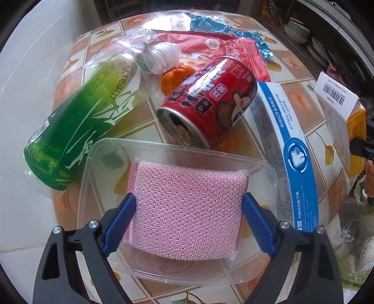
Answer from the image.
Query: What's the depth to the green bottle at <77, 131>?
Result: About 3.9 inches
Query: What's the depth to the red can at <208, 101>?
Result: About 4.1 inches
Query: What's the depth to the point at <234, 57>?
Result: About 7.5 inches
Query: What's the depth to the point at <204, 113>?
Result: About 4.1 inches
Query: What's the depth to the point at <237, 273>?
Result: About 4.5 inches
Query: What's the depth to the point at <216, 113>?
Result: About 4.2 inches
